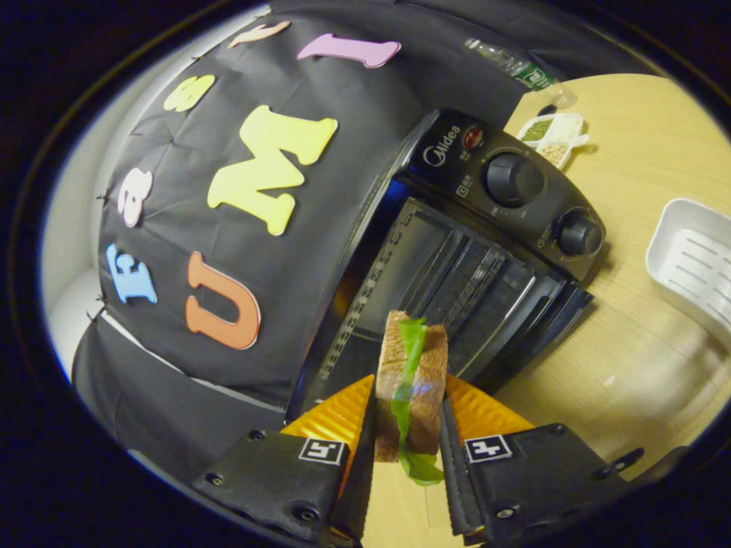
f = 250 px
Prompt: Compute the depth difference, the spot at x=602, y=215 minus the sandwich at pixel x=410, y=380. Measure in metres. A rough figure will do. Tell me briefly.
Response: by 0.04 m

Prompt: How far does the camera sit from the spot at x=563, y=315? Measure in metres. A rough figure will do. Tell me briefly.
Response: Roughly 0.15 m from the viewpoint.

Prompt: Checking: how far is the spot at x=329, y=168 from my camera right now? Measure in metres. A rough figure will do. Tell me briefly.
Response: It's about 0.51 m away.

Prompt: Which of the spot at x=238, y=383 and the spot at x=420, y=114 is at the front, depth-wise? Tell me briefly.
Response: The spot at x=420, y=114 is nearer the lens.

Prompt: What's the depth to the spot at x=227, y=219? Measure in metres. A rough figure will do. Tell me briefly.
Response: Estimated at 0.56 m.

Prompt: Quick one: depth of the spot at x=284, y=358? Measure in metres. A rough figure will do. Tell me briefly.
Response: That's 0.69 m.

